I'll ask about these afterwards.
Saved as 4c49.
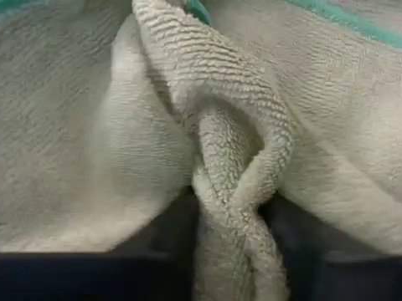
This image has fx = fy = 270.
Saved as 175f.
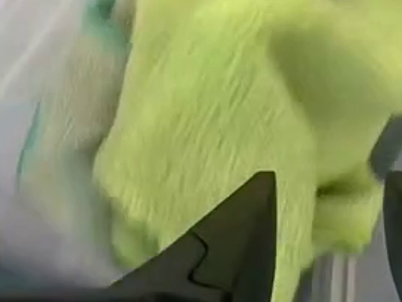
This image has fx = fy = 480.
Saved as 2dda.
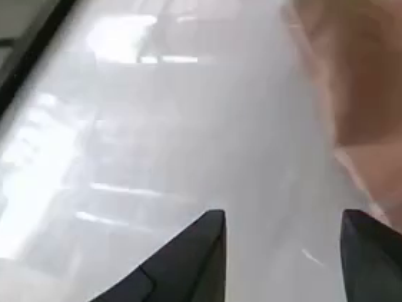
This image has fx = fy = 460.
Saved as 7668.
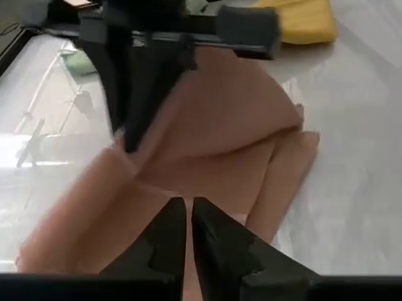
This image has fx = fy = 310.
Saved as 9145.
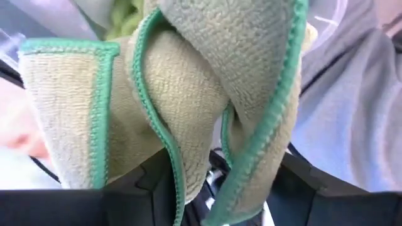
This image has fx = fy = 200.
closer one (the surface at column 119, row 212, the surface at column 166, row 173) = surface at column 119, row 212
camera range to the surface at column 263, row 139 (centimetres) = 6.5
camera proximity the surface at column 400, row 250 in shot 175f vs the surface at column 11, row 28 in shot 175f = surface at column 400, row 250 in shot 175f
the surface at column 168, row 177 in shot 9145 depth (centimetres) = 7.2
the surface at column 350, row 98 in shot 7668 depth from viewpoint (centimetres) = 32.5
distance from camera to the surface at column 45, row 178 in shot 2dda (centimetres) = 35.2
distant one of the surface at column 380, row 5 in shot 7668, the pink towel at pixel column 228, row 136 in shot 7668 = surface at column 380, row 5 in shot 7668
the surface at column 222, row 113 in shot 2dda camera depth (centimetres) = 31.3
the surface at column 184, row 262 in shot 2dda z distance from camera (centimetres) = 7.6
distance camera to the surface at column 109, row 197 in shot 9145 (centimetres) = 3.4
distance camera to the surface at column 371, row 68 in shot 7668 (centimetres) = 35.2
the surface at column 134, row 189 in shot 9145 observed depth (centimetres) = 5.7
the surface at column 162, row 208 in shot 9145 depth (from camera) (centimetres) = 6.8
